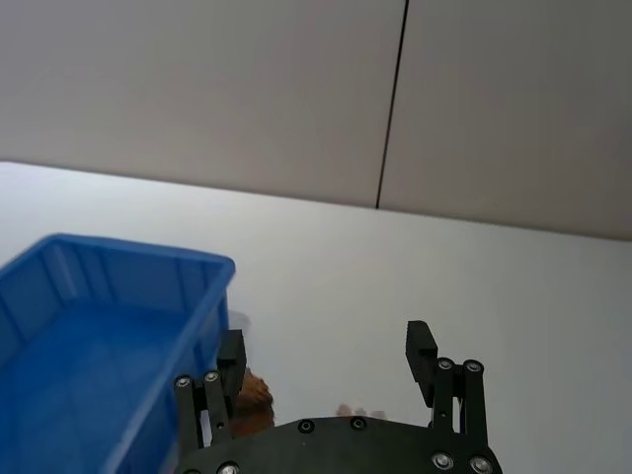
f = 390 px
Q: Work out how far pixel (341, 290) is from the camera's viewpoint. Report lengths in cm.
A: I'd estimate 41.5cm.
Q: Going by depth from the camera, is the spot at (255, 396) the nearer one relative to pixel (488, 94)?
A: Yes
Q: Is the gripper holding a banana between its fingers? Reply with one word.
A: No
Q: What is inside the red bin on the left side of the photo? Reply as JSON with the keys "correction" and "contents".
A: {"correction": "The bin on the left is blue, not red.", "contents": "nothing visible"}
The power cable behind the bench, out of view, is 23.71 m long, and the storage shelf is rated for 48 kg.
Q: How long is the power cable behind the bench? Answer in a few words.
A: 23.71 m
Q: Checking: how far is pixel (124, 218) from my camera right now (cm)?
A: Approximately 50.8cm.
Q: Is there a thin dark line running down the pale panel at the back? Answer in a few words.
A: Yes, there is.
